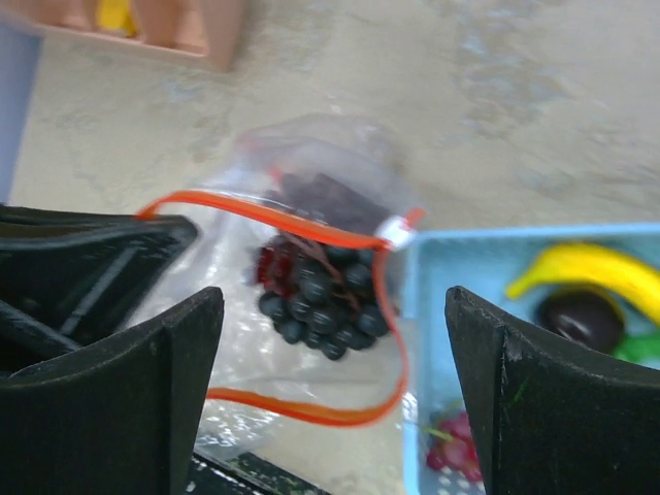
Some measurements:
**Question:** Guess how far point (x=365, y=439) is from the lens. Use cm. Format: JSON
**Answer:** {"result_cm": 40.0}

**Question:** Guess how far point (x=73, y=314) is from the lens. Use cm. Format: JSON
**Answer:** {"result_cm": 17.7}

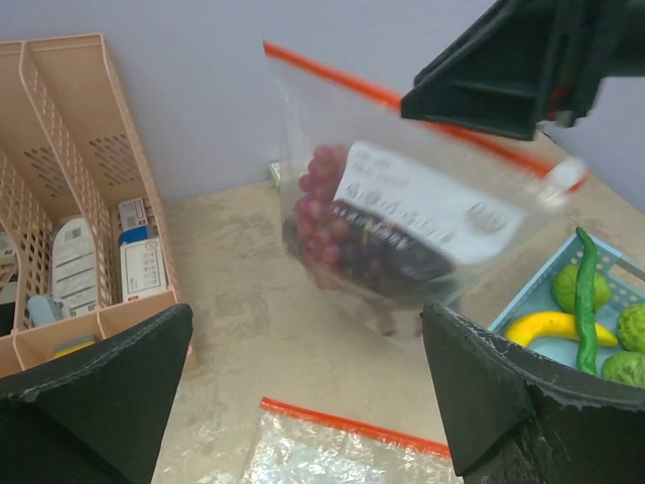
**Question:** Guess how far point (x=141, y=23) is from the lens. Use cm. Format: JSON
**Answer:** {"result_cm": 48.3}

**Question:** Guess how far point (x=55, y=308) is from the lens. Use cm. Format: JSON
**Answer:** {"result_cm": 46.6}

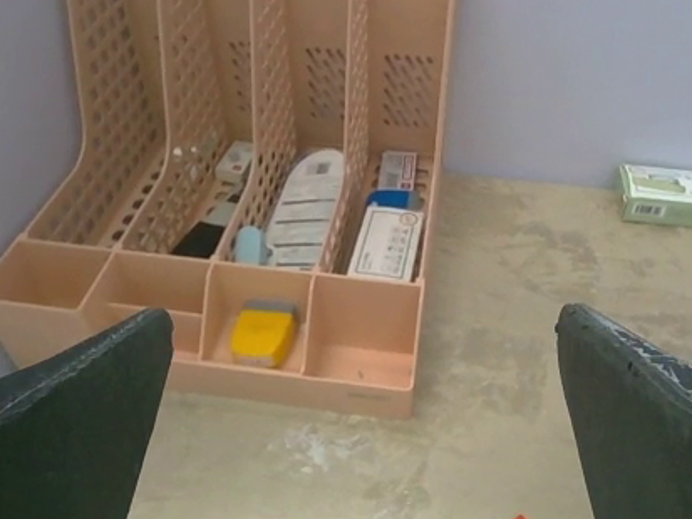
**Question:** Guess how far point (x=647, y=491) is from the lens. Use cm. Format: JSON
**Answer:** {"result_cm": 9.7}

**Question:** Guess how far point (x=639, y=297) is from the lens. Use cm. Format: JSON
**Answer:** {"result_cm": 58.5}

